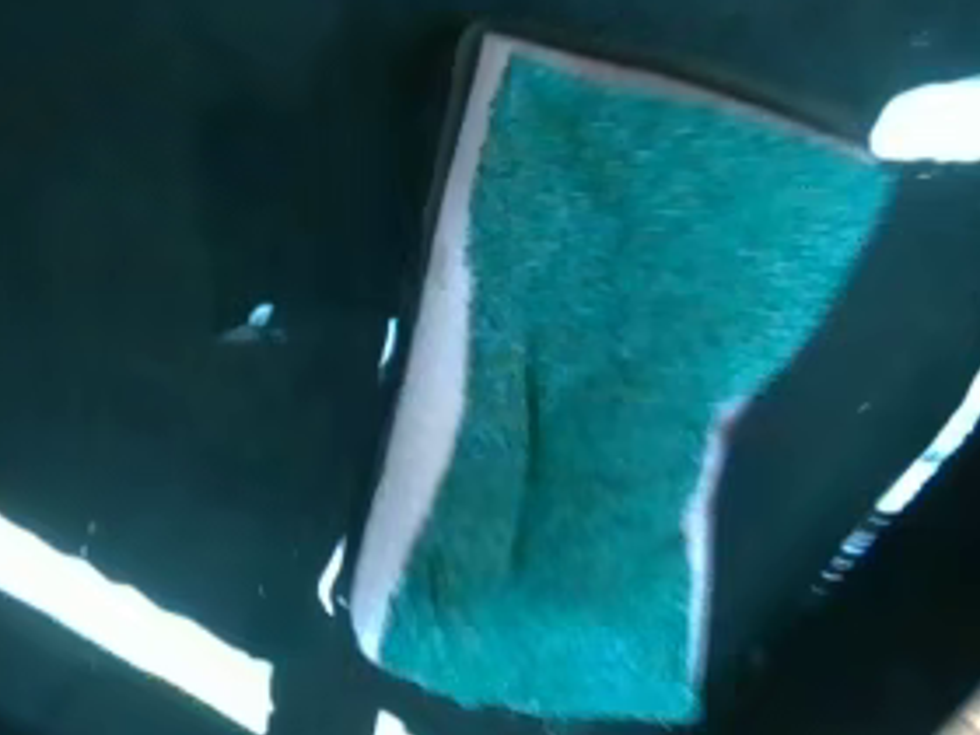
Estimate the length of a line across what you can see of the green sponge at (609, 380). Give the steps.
Actual size ~ 9.0 cm
Opposite edges: (525, 711), (686, 84)
Size in pixels = sqrt((686 - 525)**2 + (711 - 84)**2) = 647 px
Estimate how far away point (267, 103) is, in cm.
16.1
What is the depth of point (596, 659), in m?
0.163
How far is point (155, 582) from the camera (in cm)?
19.0
